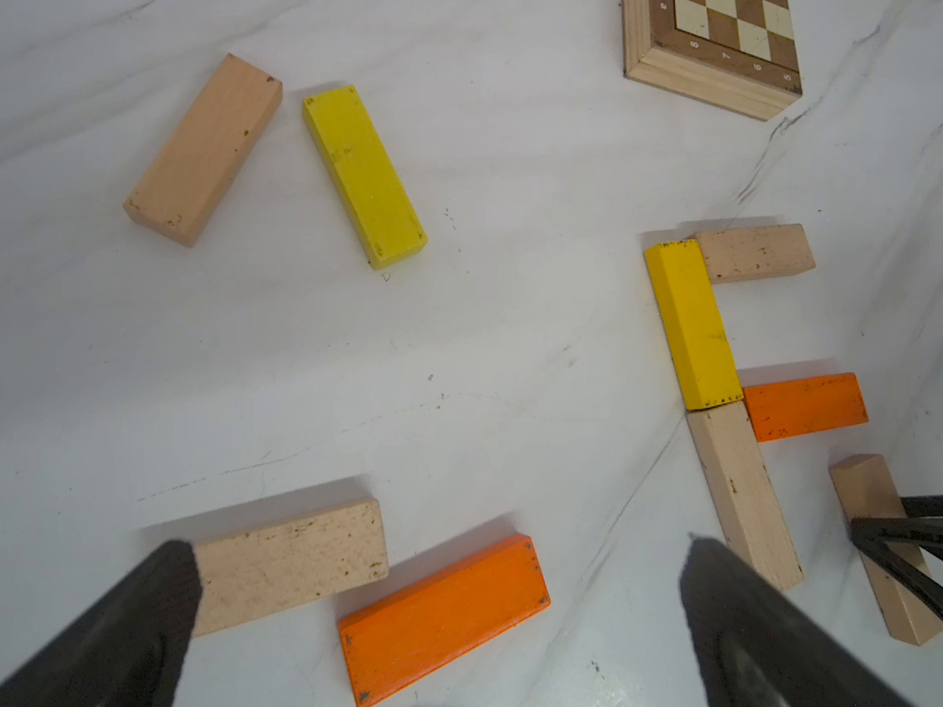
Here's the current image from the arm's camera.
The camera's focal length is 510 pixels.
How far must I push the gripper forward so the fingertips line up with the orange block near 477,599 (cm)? Something like 7.4 cm.
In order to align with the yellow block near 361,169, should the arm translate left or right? Left.
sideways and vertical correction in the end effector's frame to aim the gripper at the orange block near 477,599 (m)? You'd move 0.015 m to the right and 0.122 m down.
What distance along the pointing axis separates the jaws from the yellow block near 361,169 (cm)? Approx. 18.9 cm.
